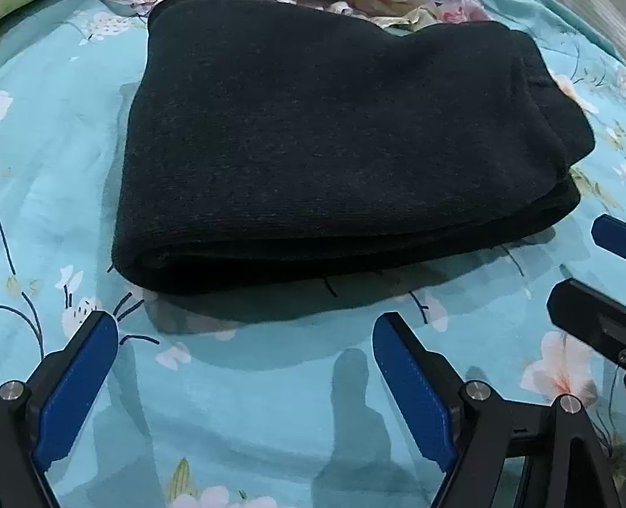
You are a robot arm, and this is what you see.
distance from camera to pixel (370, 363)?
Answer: about 13.4 cm
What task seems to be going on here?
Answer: folding or handling laundry
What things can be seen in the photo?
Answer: folded black cloth, floral sheet, gripper fingers
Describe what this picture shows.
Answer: A folded black piece of fabric lies on a light blue floral sheet, with black gripper fingers that have blue pads reaching in from the bottom and right edges.
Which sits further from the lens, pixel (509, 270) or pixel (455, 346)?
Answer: pixel (509, 270)
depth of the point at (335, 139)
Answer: about 12.6 cm
